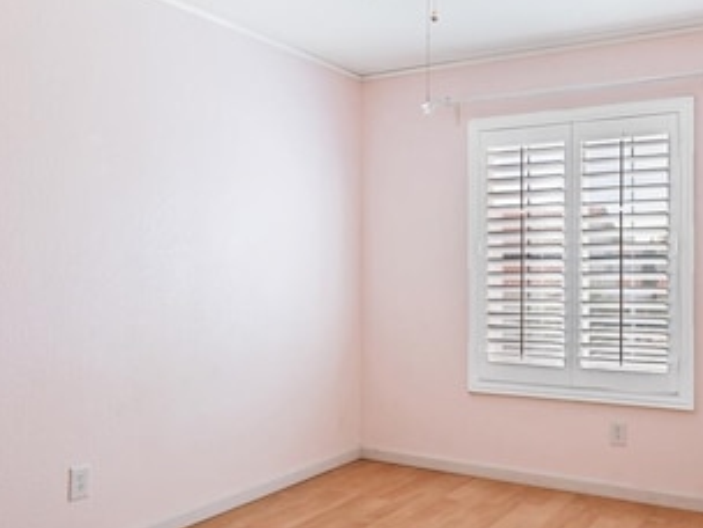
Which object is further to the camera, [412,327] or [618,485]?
[412,327]

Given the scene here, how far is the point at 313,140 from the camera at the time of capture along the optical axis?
14.9ft

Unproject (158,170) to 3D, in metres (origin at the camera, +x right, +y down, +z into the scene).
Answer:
(-0.88, -0.44, 3.61)

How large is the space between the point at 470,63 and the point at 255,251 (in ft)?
5.71

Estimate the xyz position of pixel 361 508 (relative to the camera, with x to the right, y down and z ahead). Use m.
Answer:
(0.07, 1.29, 3.87)

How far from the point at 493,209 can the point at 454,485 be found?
64.9 inches

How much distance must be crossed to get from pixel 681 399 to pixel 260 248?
7.93 feet

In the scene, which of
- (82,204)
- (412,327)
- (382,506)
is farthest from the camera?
(412,327)

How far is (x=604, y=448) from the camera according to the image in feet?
12.7

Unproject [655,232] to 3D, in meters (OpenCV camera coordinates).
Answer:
(1.63, -0.17, 3.72)

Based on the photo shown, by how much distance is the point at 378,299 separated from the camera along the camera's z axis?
485 centimetres

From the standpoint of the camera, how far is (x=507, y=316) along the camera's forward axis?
429cm

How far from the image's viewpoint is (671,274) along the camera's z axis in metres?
3.67

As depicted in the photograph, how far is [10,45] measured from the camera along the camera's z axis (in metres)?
3.06

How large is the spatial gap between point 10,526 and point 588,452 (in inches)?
110

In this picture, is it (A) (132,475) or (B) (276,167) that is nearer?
(A) (132,475)

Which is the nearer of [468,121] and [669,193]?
[669,193]

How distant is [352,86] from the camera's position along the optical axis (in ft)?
16.1

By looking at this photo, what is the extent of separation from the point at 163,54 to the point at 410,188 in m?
1.73

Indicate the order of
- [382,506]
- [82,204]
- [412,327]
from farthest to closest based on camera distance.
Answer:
1. [412,327]
2. [382,506]
3. [82,204]

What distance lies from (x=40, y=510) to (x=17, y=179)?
4.31 feet

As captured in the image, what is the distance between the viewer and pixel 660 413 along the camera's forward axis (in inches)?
146

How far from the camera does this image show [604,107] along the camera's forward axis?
3933 mm
